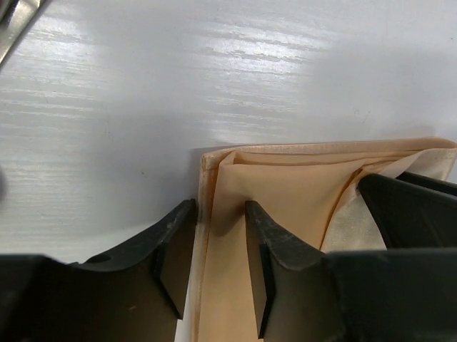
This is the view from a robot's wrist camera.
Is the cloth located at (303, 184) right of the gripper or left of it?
Pretty sure it's right.
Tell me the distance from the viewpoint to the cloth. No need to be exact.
I'd estimate 0.16 m.
